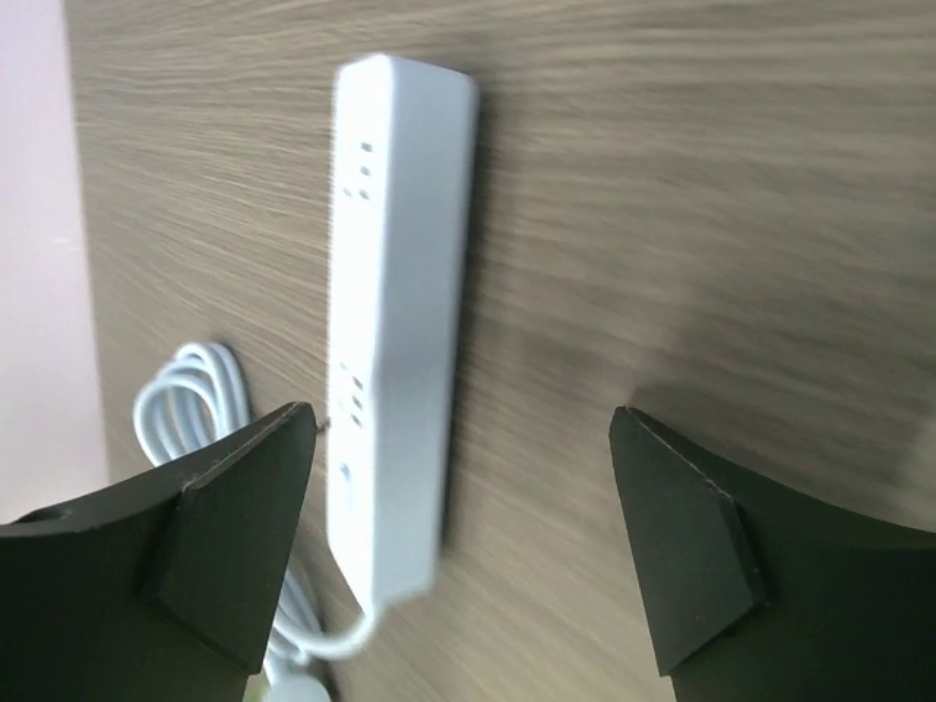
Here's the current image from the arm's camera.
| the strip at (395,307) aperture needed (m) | 0.043 |
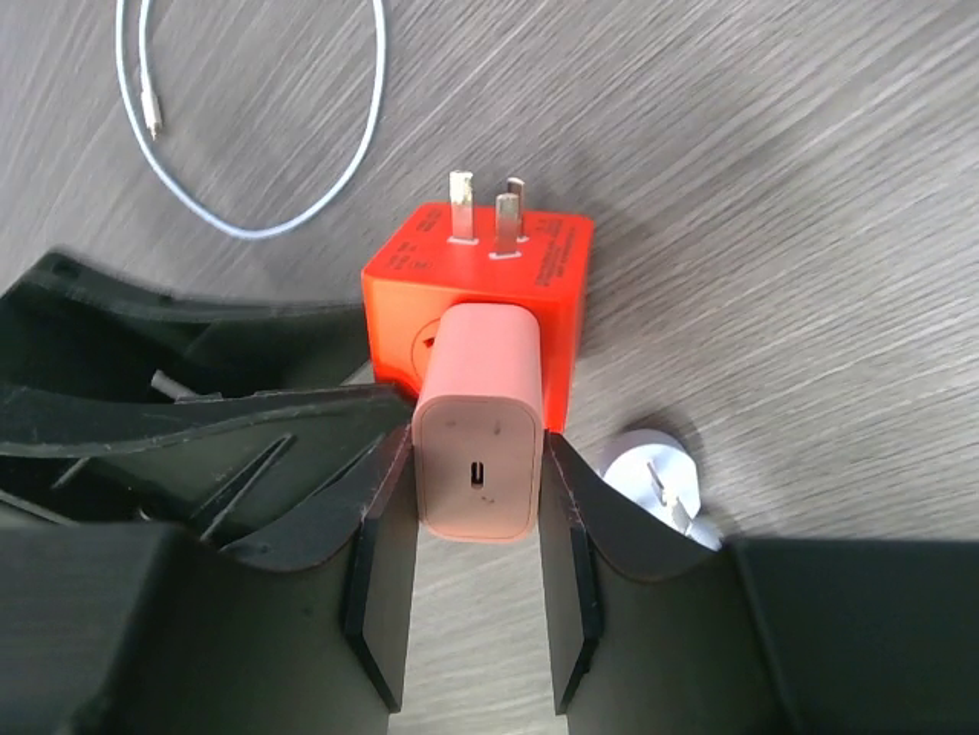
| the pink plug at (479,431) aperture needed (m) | 0.028 |
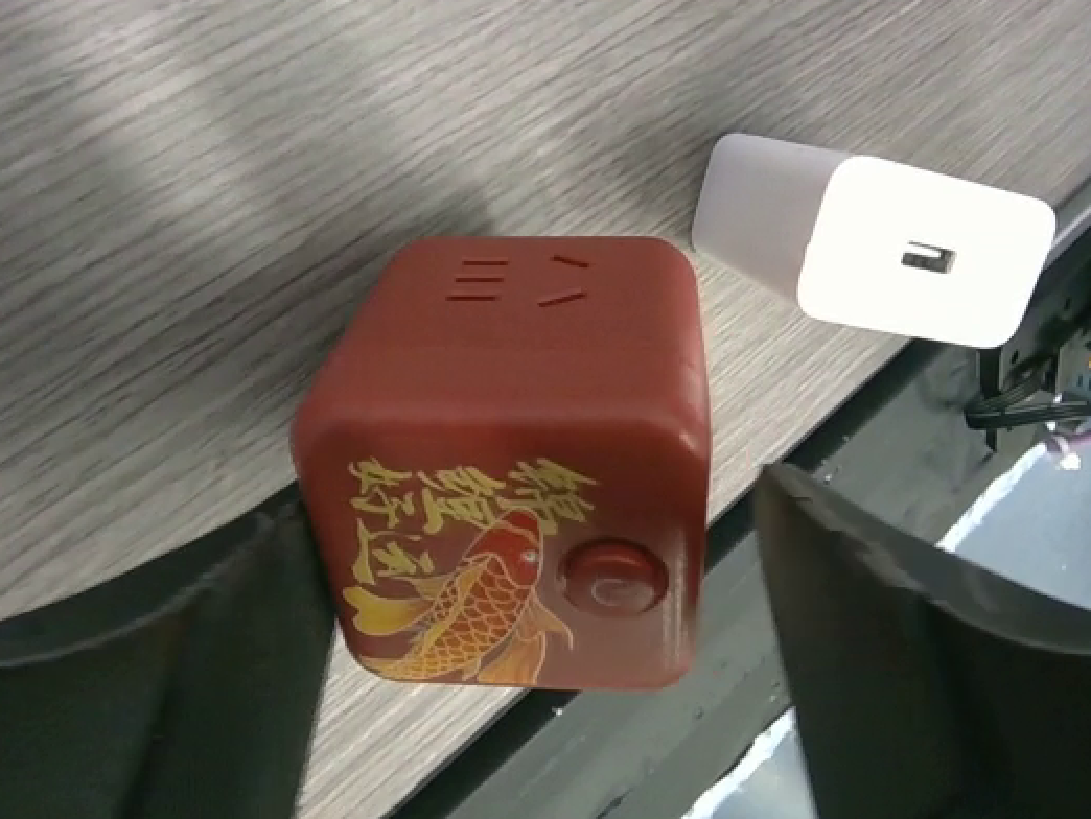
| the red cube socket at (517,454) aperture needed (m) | 0.053 |
